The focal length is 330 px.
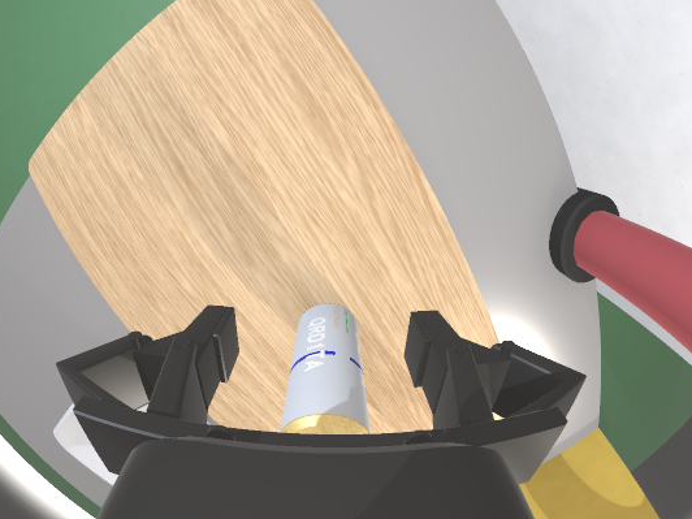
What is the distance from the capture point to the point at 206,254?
0.261m

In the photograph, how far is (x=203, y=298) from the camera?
27.6 cm

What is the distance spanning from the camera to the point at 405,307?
0.286 m

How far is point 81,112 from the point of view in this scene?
205 mm

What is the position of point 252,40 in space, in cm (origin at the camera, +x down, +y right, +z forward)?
(-16.6, -6.9, 20.0)

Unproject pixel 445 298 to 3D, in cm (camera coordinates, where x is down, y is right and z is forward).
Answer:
(3.6, 9.0, 28.5)

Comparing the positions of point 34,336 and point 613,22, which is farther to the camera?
point 34,336

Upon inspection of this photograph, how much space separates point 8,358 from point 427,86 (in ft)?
2.325

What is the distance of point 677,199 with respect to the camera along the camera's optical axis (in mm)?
300

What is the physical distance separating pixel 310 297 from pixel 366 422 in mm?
131

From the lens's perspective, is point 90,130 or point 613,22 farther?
point 613,22

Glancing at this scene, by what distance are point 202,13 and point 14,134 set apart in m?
1.556

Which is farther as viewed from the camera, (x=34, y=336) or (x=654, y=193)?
(x=654, y=193)

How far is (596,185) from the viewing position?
1.642ft

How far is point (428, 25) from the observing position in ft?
0.665

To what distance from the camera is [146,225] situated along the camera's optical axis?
0.816 feet

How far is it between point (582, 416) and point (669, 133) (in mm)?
439
